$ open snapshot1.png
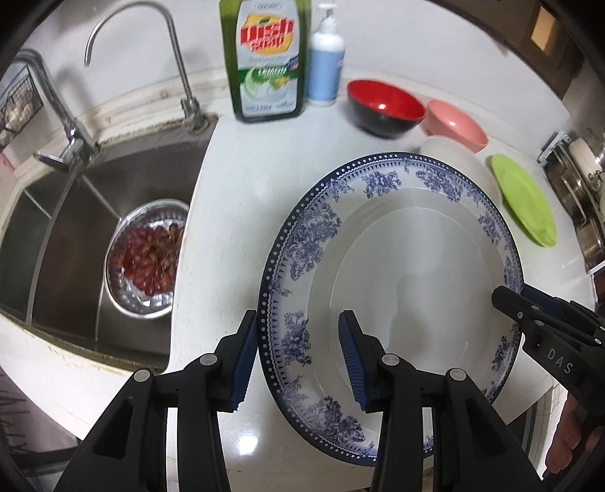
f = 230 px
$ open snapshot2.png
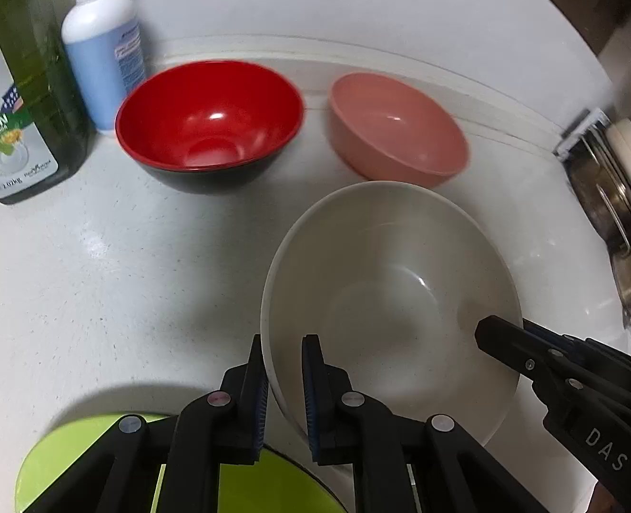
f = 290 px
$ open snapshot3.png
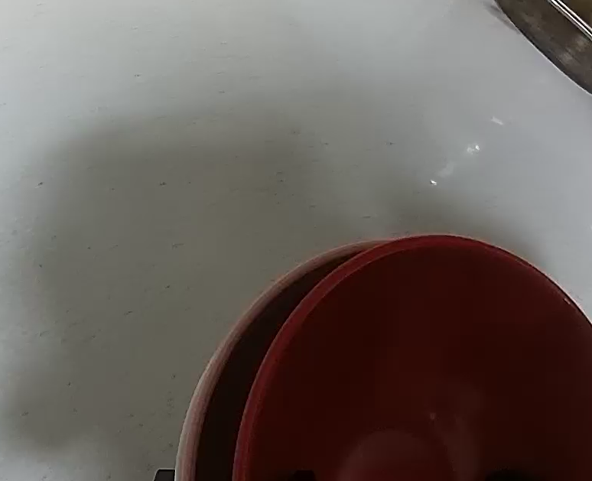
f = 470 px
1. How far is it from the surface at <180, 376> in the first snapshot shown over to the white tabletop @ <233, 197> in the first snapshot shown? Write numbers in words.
eight inches
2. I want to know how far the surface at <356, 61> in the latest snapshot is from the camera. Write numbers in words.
ten inches
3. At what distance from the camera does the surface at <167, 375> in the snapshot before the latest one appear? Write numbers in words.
five inches
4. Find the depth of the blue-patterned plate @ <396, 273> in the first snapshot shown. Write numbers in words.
six inches
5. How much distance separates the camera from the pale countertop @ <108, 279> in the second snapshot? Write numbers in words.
six inches
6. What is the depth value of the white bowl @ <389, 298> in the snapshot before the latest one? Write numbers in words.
six inches
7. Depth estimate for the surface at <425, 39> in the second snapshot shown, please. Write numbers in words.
nine inches
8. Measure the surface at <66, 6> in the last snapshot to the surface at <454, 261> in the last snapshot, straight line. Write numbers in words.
ten inches
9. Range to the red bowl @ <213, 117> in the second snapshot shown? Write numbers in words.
seven inches
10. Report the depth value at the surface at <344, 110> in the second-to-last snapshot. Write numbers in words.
nine inches
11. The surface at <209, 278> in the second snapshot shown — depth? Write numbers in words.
six inches
